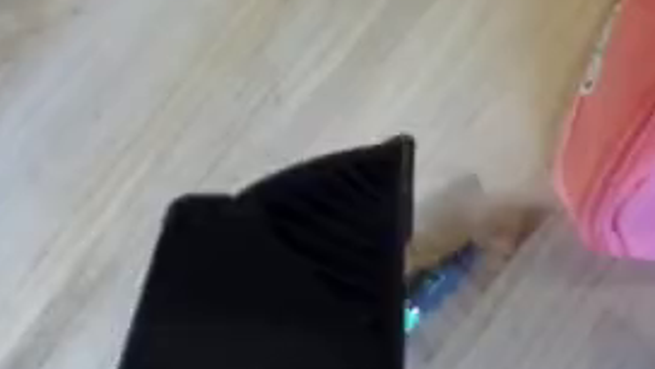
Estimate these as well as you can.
I'd like to know the distance between the mint-green pen at (439, 285) and the point at (22, 1). I'd say 9.3 inches.
which is deeper the point at (30, 353) or the mint-green pen at (439, 285) The point at (30, 353) is further away.
What is the distance between the camera and the point at (270, 68)? 14.6 inches or so.
What's the distance to the point at (583, 211) from the camera position? Roughly 10.8 inches from the viewpoint.
distance camera the point at (121, 71) About 15.5 inches from the camera.
I'd like the distance from the camera to the point at (379, 68). It's about 14.1 inches away.
How far does the camera sit from the point at (22, 1)? About 16.3 inches.
Determine the distance from the point at (362, 18) to the point at (583, 211). I'd say 5.3 inches.
